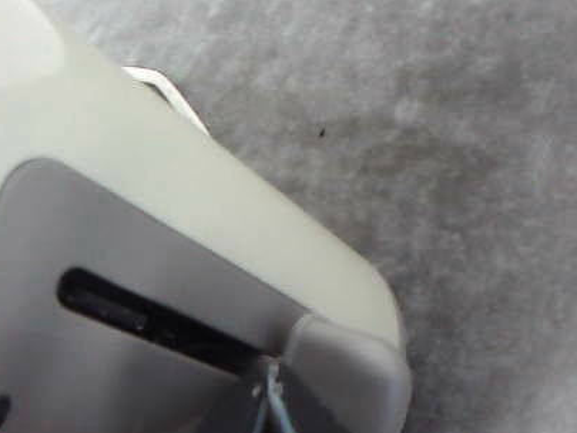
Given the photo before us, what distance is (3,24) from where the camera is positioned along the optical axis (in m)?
0.100

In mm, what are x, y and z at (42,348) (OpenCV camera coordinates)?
(-39, 21, 100)

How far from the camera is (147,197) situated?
0.115m

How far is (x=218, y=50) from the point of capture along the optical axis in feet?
1.157

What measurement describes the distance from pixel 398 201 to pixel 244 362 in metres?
0.120

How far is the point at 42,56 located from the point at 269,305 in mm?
68

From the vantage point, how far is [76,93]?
0.354ft

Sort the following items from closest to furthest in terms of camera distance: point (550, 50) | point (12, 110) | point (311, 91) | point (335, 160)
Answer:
1. point (12, 110)
2. point (550, 50)
3. point (335, 160)
4. point (311, 91)

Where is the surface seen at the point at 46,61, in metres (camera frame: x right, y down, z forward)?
(-0.039, -0.025, 0.104)

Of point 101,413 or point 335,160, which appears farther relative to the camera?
point 335,160

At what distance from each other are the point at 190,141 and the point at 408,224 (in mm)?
121

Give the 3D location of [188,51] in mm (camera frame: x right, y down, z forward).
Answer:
(-57, -93, 369)

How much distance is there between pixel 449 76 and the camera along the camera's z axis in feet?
0.827

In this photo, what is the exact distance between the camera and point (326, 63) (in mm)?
297

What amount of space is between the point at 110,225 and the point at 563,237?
146 millimetres

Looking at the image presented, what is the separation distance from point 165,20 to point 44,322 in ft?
1.081

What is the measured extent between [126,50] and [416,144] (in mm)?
239

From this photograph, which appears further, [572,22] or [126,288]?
[572,22]

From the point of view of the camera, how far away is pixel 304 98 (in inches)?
11.66

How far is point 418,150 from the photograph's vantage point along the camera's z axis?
24.5cm

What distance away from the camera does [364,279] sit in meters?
0.180

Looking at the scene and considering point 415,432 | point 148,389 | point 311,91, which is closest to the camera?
point 148,389
